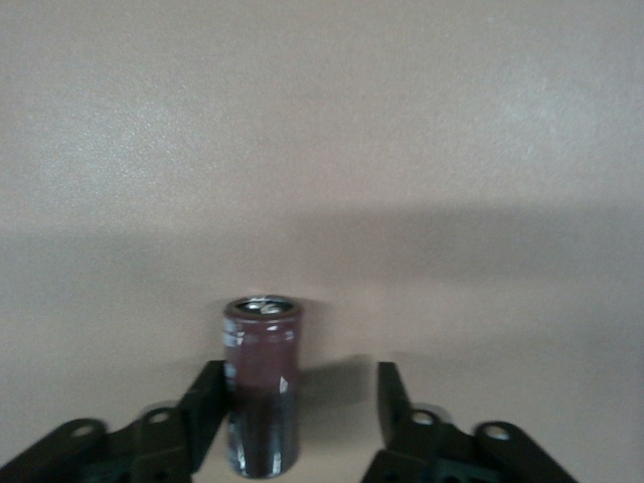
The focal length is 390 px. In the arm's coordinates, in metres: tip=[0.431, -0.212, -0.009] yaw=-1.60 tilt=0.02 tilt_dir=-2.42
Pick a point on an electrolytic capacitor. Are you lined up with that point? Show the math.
Electrolytic capacitor: at (262, 398)
Spot straight below the gripper: (300, 393)
Offset right in the image ≈ -0.012 m
Offset up in the image ≈ 0.013 m
Image right, in the arm's axes = (cos(yaw), sin(yaw)) = (cos(-1.60), sin(-1.60)) = (-0.029, -1.000)
Image up, in the arm's axes = (-sin(yaw), cos(yaw)) = (1.000, -0.029)
Move = offset right · image right + offset up · image up = -0.012 · (-0.029, -1.000) + 0.013 · (1.000, -0.029) = (0.013, 0.012) m
Target = tip + move = (0.431, -0.212) + (0.013, 0.012) = (0.444, -0.200) m
Length of the move = √(0.013² + 0.012²) = 0.018 m
Lined up (within 0.02 m)? 0.018 < 0.02, so yes
